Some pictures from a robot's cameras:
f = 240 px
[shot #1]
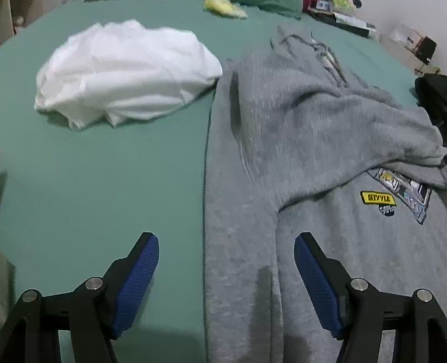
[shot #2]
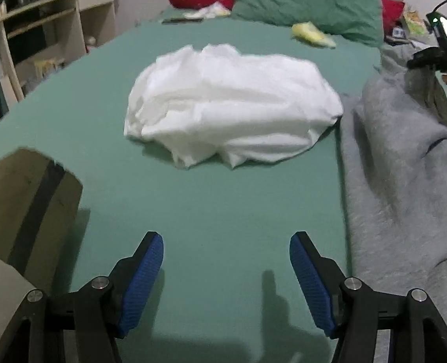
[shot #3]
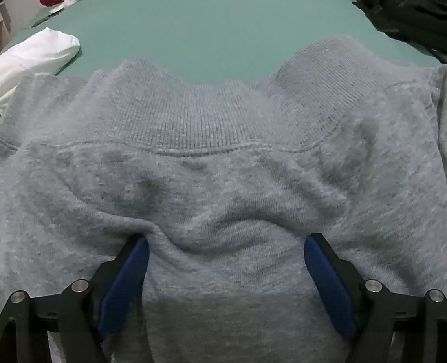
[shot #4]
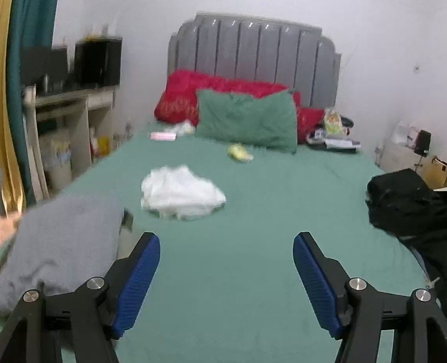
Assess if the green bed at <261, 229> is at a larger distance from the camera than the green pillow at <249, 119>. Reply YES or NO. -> NO
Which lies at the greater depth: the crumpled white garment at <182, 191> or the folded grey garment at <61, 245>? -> the crumpled white garment
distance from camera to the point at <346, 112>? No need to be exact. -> Approximately 76 inches.
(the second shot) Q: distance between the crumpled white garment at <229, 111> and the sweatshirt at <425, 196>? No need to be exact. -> It's about 8 inches.
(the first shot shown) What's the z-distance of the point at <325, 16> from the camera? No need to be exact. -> Approximately 33 inches.
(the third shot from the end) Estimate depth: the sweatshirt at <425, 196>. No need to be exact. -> Maybe 6 inches.
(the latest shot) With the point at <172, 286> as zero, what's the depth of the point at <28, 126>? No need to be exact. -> It's 27 inches farther away.
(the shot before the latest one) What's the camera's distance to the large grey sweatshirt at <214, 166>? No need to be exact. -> That's 4 inches.
